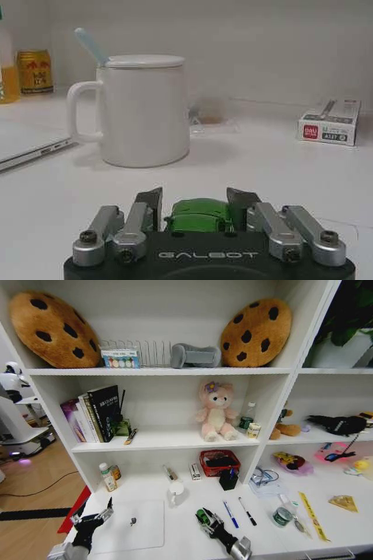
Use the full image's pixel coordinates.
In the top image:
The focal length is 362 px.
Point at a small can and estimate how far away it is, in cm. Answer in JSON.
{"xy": [33, 72], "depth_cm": 72.0}
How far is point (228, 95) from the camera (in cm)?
65.7
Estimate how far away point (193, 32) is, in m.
0.67
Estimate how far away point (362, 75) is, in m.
0.53
